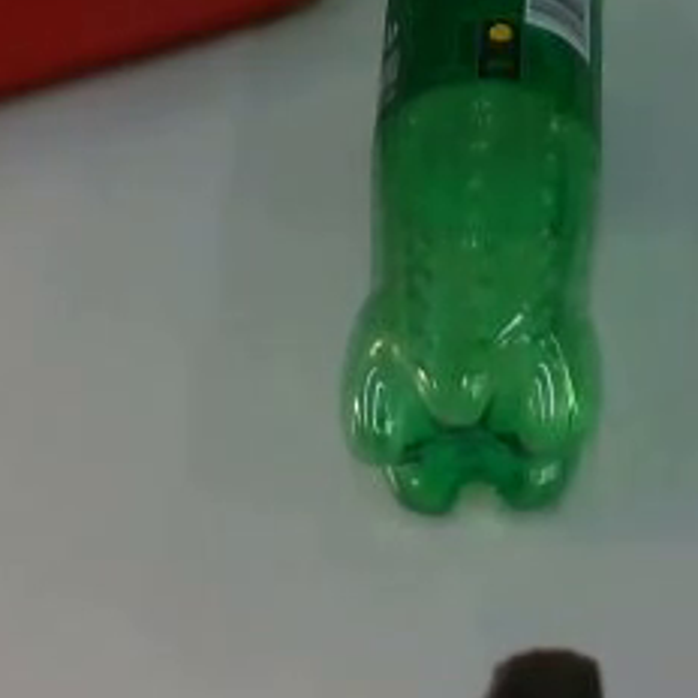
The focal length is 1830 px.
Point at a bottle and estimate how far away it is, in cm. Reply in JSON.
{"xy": [473, 344], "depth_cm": 42.6}
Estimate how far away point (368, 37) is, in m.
0.565
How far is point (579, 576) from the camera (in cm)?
44.5
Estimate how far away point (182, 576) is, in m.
0.446
